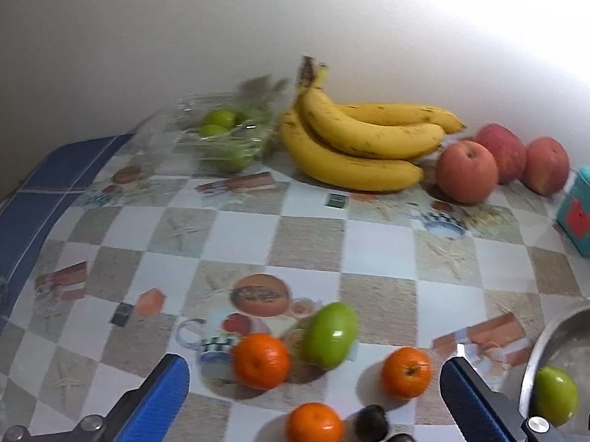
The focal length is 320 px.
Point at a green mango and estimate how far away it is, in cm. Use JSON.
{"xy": [330, 334], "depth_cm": 20.9}
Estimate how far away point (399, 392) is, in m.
0.195
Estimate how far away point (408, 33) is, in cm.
31.4
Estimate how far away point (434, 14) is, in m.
0.286
